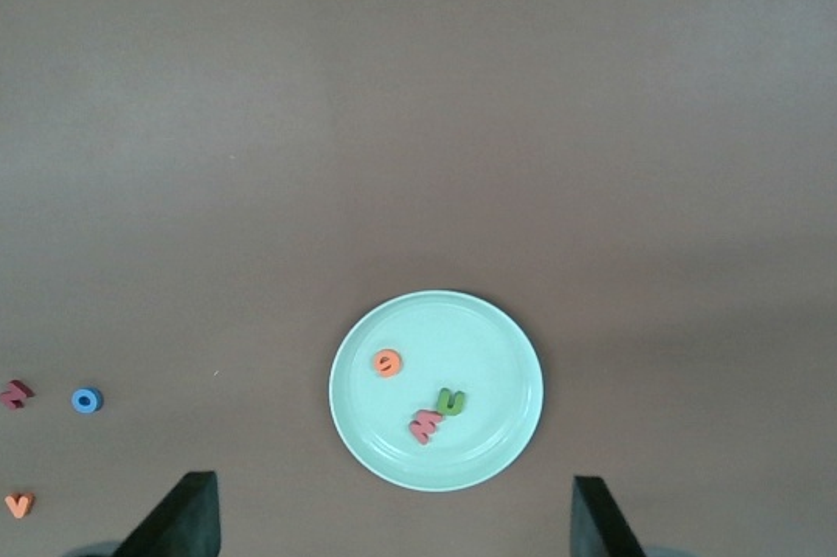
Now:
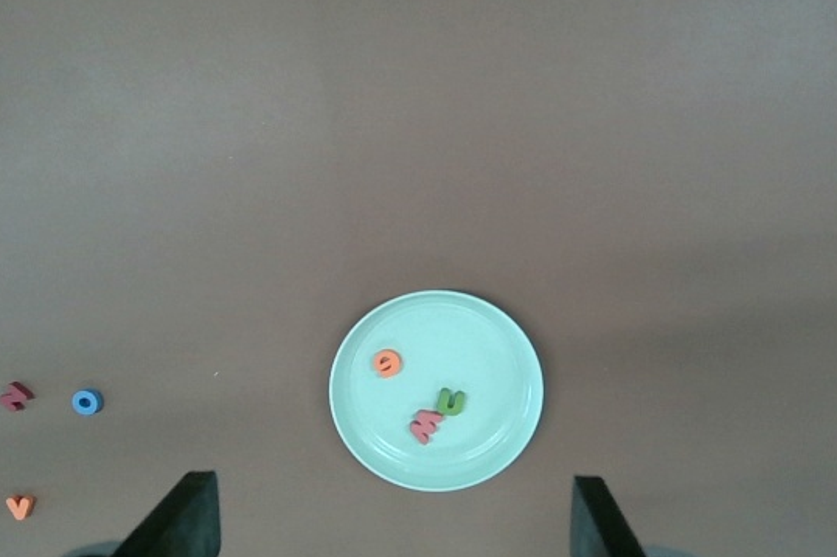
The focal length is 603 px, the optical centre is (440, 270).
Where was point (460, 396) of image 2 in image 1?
[460, 396]
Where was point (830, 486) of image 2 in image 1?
[829, 487]
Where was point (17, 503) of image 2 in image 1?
[16, 501]
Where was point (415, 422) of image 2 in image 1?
[415, 422]
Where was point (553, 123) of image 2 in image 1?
[554, 123]
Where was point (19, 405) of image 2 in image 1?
[18, 403]
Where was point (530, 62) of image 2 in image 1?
[531, 63]
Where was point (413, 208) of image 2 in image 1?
[414, 208]
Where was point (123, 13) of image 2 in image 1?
[125, 11]
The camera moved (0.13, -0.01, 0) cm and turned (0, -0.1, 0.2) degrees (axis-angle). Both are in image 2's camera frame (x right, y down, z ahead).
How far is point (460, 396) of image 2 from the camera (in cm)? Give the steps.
Same point in image 1: (460, 396)
Lens distortion: small
With the camera's turn undone = (460, 396) rotated by (0, 0.1, -0.2) degrees = (461, 396)
Disparity in x = 461 - 460 = 1 px, too small to triangulate
Depth by eye: about 57.4 cm
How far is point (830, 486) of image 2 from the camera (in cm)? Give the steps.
Same point in image 1: (829, 487)
Lens distortion: small
With the camera's turn undone = (829, 487) rotated by (0, 0.1, -0.2) degrees = (831, 486)
Disparity in x = 831 - 830 = 1 px, too small to triangulate
Depth by eye: about 59.6 cm
